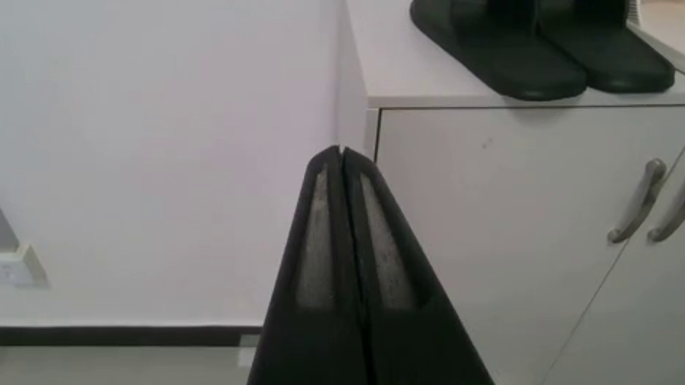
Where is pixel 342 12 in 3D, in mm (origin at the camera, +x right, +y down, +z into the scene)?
(-1, -196, 507)

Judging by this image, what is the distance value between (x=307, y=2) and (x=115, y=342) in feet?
2.418

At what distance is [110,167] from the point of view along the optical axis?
0.635 m

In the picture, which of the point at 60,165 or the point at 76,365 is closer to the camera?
the point at 60,165

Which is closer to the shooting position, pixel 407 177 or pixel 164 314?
pixel 407 177

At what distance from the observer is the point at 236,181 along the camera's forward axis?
26.42 inches

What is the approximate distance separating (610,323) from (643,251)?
11.4cm

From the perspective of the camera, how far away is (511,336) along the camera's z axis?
52.0 cm

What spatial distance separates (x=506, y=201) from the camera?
382 millimetres

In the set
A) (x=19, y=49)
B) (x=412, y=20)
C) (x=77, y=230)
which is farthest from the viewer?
(x=77, y=230)

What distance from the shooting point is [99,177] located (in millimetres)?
644

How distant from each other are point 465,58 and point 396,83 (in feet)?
0.196

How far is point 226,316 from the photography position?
0.871 m

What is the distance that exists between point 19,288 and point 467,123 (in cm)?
82.5

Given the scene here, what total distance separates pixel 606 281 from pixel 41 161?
69.8 centimetres

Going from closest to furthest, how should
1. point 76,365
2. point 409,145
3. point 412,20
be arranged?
1. point 409,145
2. point 412,20
3. point 76,365

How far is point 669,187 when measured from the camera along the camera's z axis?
391 mm

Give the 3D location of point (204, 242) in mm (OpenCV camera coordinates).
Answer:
(-223, 80, 742)

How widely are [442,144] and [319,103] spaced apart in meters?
0.297

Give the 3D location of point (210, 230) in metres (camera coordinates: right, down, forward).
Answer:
(-0.209, 0.060, 0.727)

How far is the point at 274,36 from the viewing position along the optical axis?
54.5cm

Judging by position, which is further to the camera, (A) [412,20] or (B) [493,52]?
(A) [412,20]

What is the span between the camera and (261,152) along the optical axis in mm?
643
